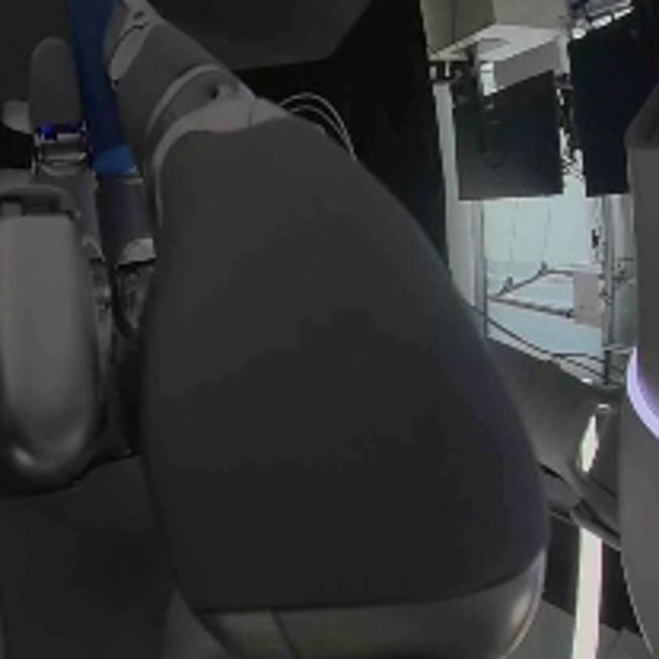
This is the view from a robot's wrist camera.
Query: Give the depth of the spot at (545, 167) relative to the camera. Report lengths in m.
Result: Around 1.565 m.
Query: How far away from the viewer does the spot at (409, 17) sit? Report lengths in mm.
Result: About 1403 mm from the camera.
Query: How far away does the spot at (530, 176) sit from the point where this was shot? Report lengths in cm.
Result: The depth is 163.7 cm.
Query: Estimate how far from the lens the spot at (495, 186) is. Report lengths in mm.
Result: Roughly 1803 mm from the viewpoint.
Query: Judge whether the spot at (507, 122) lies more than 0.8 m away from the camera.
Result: Yes.
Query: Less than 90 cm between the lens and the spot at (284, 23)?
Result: Yes.
